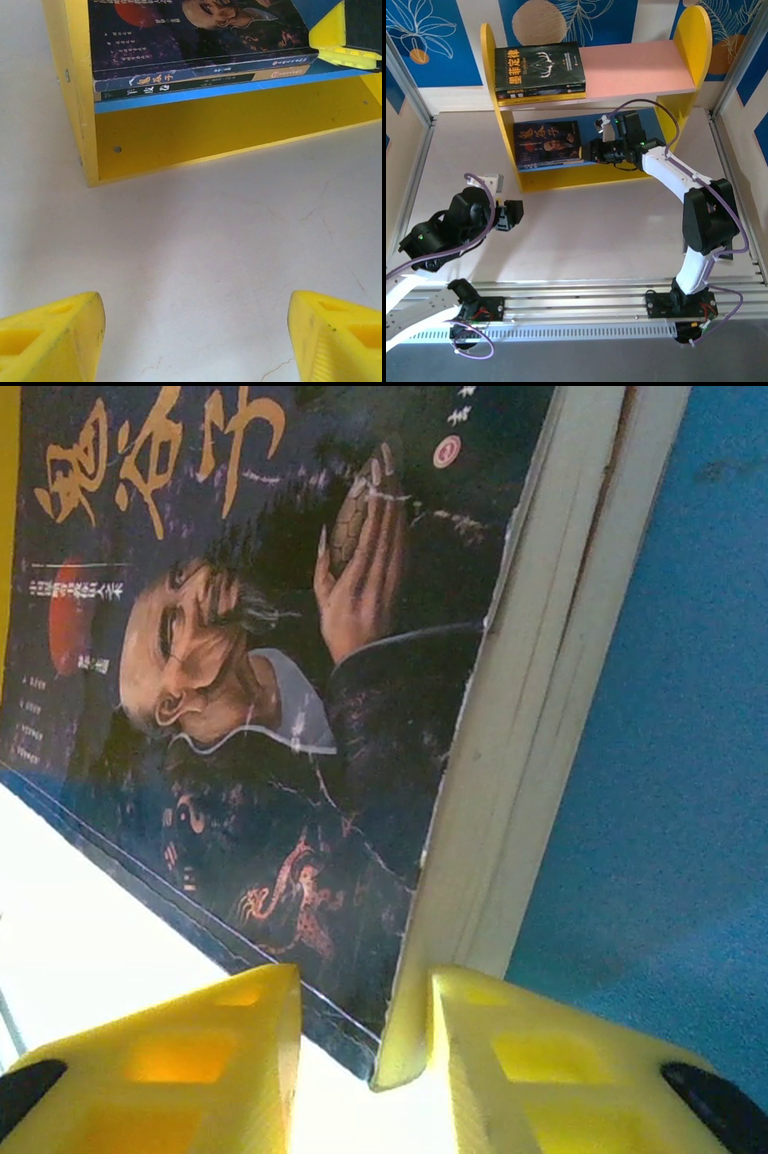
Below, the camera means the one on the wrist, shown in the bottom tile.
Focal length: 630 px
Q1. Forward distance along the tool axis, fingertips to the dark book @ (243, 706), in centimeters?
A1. 4.7 centimeters

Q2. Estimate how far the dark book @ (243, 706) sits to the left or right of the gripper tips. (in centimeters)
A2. left 2.3 centimeters

